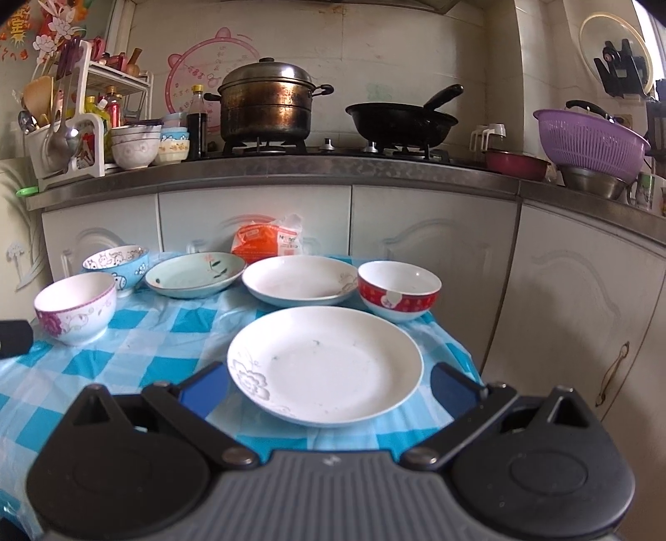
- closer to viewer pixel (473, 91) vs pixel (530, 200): Pixel (530, 200).
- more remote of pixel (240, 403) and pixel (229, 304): Pixel (229, 304).
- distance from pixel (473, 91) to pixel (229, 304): 113 cm.
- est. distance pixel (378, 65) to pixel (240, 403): 109 cm.
